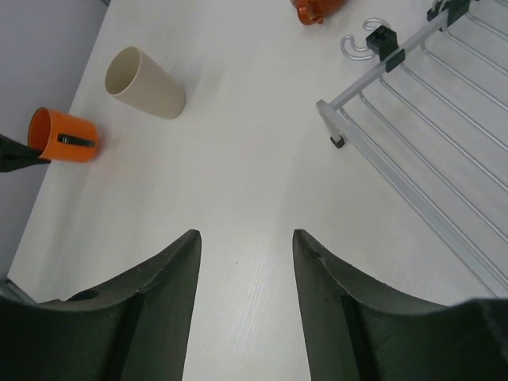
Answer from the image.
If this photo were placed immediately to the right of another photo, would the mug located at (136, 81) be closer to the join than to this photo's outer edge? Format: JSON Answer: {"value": "yes"}
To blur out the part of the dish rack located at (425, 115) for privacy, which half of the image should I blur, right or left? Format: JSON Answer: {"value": "right"}
